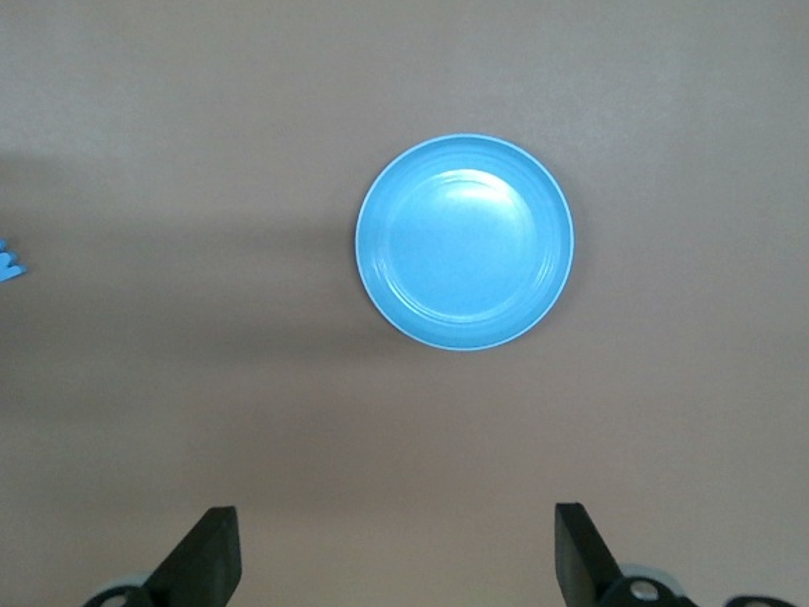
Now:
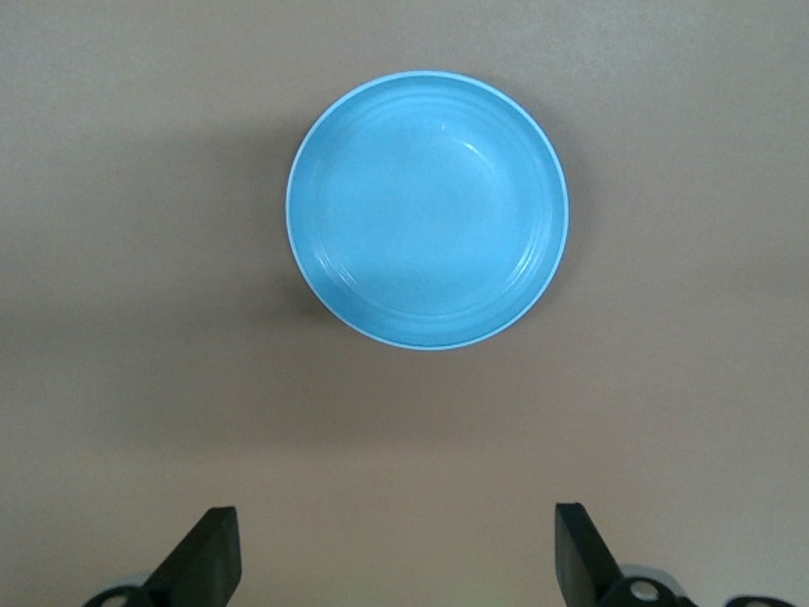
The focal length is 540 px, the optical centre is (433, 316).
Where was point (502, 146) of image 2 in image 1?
[524, 193]
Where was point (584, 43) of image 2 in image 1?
[587, 124]
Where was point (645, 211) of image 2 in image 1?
[630, 249]
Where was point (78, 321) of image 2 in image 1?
[166, 314]
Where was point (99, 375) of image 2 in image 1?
[174, 363]
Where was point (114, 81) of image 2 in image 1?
[234, 127]
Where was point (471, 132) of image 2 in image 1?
[502, 182]
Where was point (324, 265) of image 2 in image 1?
[380, 277]
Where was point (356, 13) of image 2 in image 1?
[423, 92]
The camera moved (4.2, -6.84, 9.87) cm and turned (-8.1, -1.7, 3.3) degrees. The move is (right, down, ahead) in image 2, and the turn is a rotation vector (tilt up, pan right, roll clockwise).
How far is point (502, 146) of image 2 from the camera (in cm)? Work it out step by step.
Match in image 1: (524, 193)
Lens distortion: small
Without the rotation = (524, 193) rotated by (8.1, 1.7, -3.3) degrees = (535, 103)
Shift in y = 103 − 146 = -43 px
Pixels from centre = 103 − 316 = -213 px
Depth = (focal length × move down − pixels from centre × move ahead) / shift = (540 × (-6.84) − (-213) × 9.87) / (-43) = (-3693.6 − (-2102.31)) / (-43) = -1591.29 / (-43) = 37.0 cm
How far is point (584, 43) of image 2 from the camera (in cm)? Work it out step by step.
Match in image 1: (587, 124)
Lens distortion: small
Without the rotation = (587, 124) rotated by (8.1, 1.7, -3.3) degrees = (601, 21)
Shift in y = 21 − 43 = -22 px
Pixels from centre = 21 − 316 = -295 px
Depth = (focal length × move down − pixels from centre × move ahead) / shift = (540 × (-6.84) − (-295) × 9.87) / (-22) = (-3693.6 − (-2911.65)) / (-22) = -781.95 / (-22) = 35.5 cm
